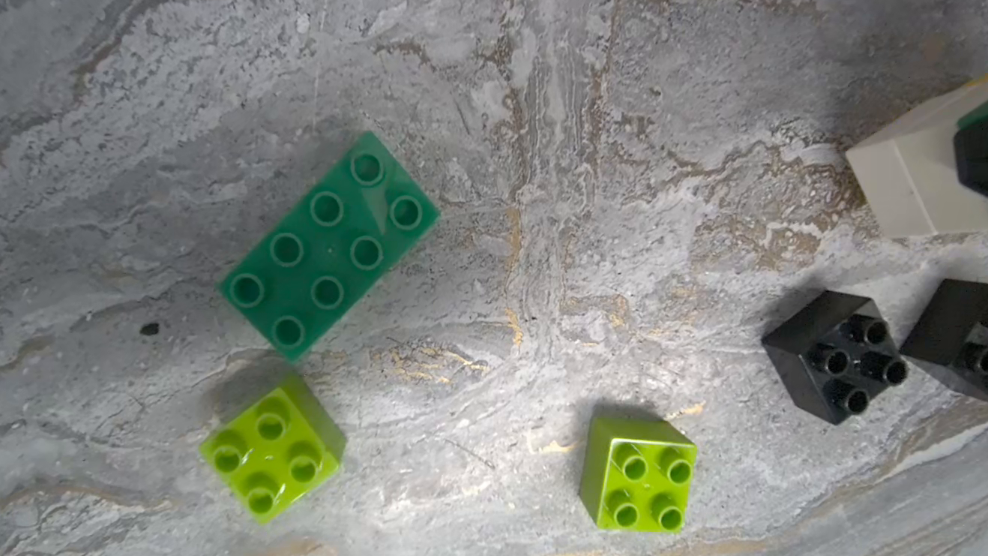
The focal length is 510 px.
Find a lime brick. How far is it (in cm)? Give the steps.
Position in the image: (273, 453)
Opposite edges: (246, 410), (308, 491)
Apparent size = sqrt((308 - 246)^2 + (491 - 410)^2) = 102 px
Real size ≈ 3.0 cm
Distance from the camera = focal length * real size / apparent size = 510 * 3.0 / 102 = 15.0 cm
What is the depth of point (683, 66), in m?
0.171
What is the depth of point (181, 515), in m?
0.177
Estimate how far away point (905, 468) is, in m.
0.208
